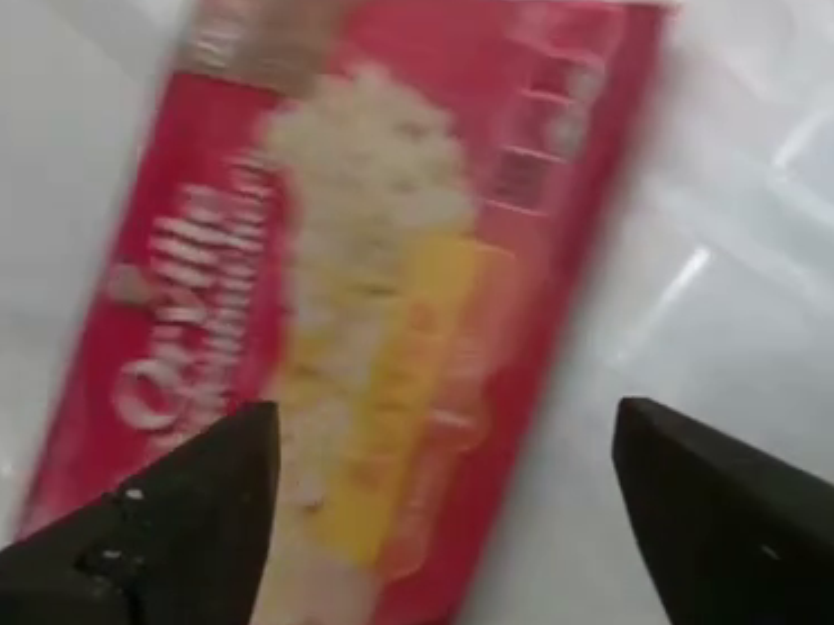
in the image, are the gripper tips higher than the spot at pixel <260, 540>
Yes.
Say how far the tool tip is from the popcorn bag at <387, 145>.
64 mm from the fingertips.
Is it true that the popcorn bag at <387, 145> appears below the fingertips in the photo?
No.
